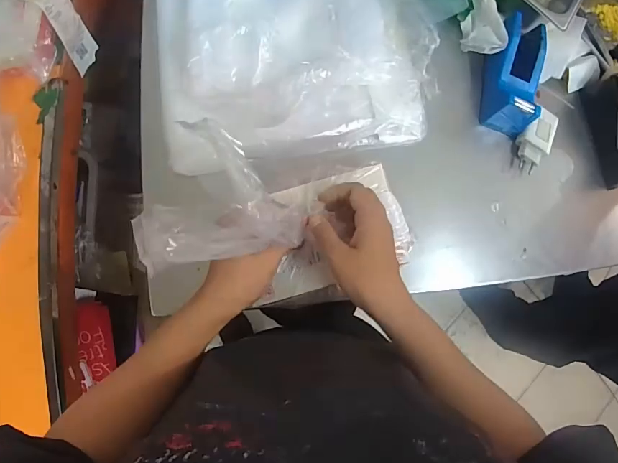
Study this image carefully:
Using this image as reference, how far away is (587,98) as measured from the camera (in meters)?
0.537

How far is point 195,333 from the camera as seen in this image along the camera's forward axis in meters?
0.365

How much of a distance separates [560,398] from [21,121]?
5.220ft

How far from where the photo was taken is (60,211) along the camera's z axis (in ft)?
1.730

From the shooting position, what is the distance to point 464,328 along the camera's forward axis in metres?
1.330

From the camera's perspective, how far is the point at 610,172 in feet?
1.741

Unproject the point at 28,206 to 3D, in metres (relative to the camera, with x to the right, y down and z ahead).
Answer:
(-0.360, -0.035, 0.488)

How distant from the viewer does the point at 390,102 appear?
1.678ft

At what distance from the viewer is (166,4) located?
0.504 m

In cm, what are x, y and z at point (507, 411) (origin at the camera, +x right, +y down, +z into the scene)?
(17.1, 14.9, 32.4)

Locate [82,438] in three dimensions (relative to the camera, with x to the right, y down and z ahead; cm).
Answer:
(-17.5, 16.3, 28.7)

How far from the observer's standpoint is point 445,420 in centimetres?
24.0

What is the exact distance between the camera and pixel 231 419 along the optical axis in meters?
0.243

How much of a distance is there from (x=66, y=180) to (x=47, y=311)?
0.183 meters
